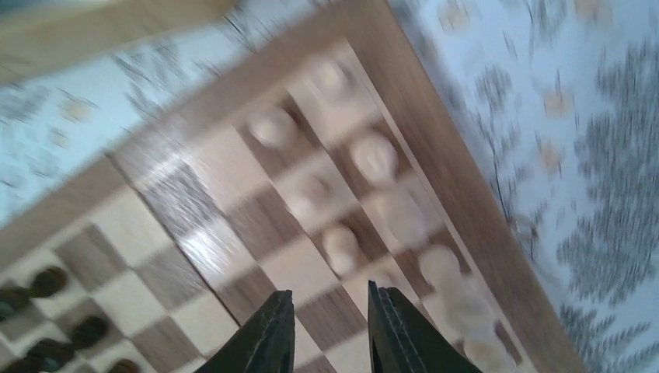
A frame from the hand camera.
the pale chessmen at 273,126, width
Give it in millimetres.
19 mm
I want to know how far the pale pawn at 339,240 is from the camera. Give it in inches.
6.0 in
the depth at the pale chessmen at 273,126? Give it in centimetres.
15.1 cm
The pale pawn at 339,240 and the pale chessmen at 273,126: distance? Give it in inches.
2.4 in
